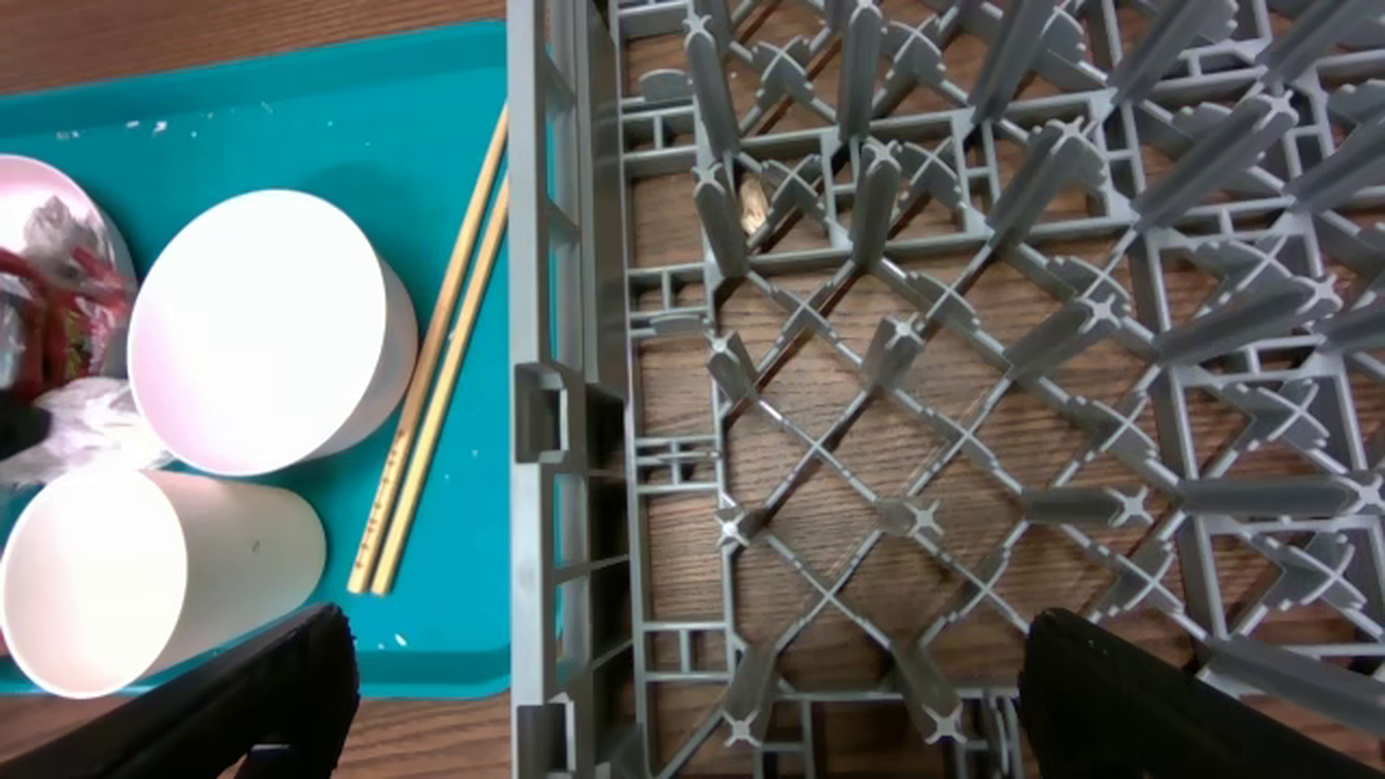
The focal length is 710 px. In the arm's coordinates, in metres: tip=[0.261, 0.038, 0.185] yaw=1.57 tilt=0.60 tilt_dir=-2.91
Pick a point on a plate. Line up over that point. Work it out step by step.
Plate: at (273, 325)
Going straight down, the gripper lands at: (761, 547)
Error right in the picture ≈ -0.215 m
Error up in the picture ≈ 0.093 m
Picture right, in the arm's axes = (cos(yaw), sin(yaw)) = (cos(1.57), sin(1.57)) = (0.001, 1.000)
Picture up, in the arm's axes = (-sin(yaw), cos(yaw)) = (-1.000, 0.001)
Move = error right × picture right + error up × picture up = -0.215 × (0.001, 1.000) + 0.093 × (-1.000, 0.001) = (-0.093, -0.215) m
Goal = tip + move = (0.261, 0.038) + (-0.093, -0.215) = (0.168, -0.177) m
Length of the move = √((-0.093)² + (-0.215)²) = 0.234 m
Lined up already (within 0.02 m)? 0.234 ≥ 0.02, so no
